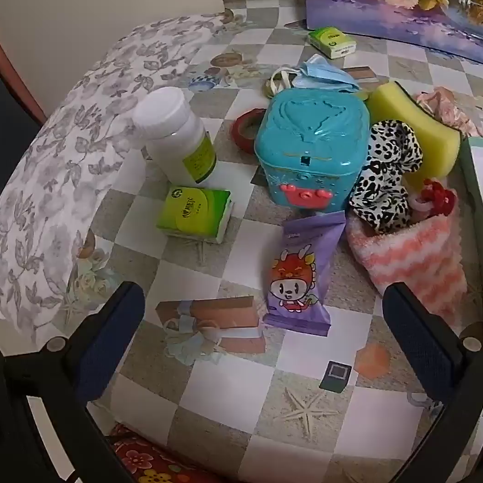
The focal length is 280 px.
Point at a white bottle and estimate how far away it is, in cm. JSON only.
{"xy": [177, 139], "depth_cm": 22.8}
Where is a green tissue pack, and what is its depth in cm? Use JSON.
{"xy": [198, 214], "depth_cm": 24.8}
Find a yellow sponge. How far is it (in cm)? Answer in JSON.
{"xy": [389, 102], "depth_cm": 21.7}
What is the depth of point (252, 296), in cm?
22.9
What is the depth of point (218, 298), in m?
0.233
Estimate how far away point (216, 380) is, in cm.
19.7
